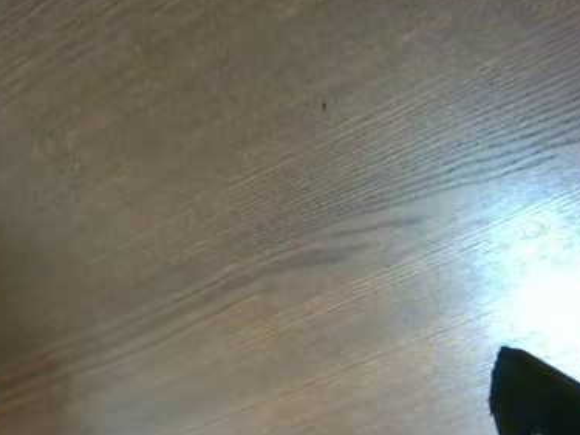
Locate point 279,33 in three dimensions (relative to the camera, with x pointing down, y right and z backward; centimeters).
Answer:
(-9.5, -0.6, -25.6)

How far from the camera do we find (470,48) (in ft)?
0.88

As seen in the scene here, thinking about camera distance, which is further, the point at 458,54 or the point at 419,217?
the point at 419,217

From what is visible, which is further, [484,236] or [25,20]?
[484,236]

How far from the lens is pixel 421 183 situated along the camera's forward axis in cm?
29.1

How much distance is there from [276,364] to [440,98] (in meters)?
0.19

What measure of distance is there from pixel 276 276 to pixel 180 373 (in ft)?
0.31

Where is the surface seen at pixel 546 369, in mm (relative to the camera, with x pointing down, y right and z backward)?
(25, 41, -88)

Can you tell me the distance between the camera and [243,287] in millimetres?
308

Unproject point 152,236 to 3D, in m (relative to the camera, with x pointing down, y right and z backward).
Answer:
(0.011, -0.082, -0.292)

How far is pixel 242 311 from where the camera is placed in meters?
0.32

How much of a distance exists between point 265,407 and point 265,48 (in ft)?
0.76

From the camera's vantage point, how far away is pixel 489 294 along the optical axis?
0.32m

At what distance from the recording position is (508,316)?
32.6 cm

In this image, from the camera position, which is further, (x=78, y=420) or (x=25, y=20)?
(x=78, y=420)

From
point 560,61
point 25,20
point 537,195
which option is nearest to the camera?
point 25,20

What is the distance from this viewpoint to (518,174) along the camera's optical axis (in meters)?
0.29

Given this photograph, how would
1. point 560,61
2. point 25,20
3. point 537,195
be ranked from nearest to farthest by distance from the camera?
point 25,20, point 560,61, point 537,195

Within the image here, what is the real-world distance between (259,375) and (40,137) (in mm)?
202

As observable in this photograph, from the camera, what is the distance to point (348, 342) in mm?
327

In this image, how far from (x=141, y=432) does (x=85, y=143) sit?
0.21 meters

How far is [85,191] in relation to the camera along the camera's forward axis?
0.28 meters

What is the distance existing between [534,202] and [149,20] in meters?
0.23
